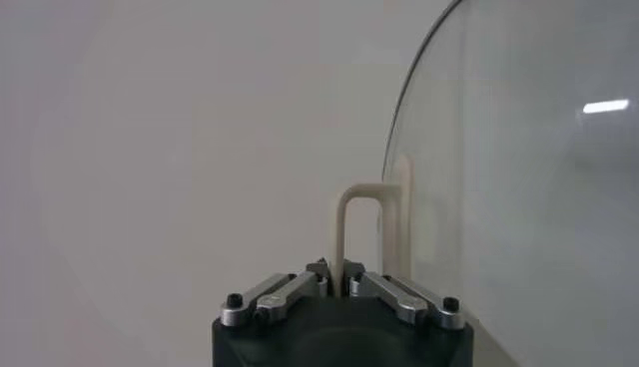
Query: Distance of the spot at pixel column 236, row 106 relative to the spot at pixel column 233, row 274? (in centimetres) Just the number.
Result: 29.9
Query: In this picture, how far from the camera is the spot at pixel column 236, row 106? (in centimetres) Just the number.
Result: 57.7
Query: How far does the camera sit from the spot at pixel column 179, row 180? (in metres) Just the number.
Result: 0.582
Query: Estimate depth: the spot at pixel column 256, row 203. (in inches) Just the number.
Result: 23.1
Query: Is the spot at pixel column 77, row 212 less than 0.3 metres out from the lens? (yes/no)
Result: no
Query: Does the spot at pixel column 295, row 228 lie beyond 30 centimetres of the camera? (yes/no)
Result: yes
